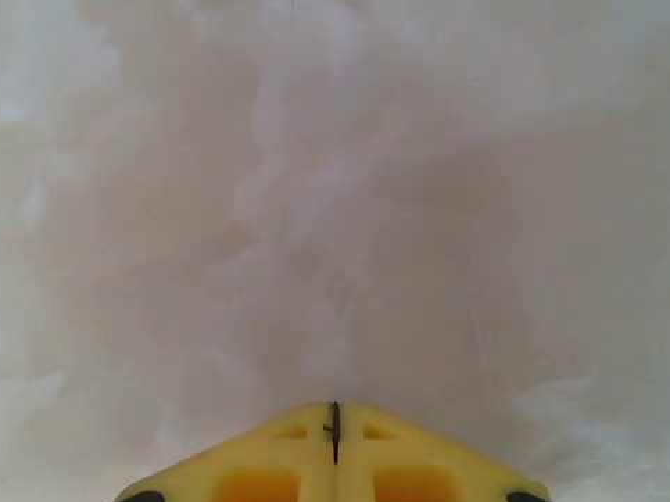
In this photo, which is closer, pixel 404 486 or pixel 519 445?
pixel 404 486

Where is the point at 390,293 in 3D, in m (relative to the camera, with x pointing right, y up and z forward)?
(0.010, -0.007, 0.096)

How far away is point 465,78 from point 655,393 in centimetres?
6.2

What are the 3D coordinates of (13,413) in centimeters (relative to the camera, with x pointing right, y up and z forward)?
(-6.2, -3.2, 10.6)

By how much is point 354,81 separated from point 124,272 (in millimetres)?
55

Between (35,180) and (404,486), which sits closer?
(404,486)

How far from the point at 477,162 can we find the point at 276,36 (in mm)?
42

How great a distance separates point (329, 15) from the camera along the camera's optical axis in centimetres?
9.4

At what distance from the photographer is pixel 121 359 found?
10.3cm

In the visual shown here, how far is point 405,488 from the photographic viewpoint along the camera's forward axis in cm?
7.3

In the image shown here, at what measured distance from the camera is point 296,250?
97mm

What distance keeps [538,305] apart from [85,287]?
0.082 m

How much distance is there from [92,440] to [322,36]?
0.283 feet

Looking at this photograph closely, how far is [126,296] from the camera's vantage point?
102 millimetres

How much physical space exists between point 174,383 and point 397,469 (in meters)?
0.048

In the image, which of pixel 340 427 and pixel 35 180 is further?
pixel 35 180

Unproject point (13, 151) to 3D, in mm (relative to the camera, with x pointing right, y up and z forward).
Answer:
(-62, 19, 103)

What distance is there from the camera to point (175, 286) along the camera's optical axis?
0.101 metres

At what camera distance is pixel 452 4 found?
0.091m

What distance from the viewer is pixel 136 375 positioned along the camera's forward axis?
0.336 ft

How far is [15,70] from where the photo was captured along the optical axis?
0.102m
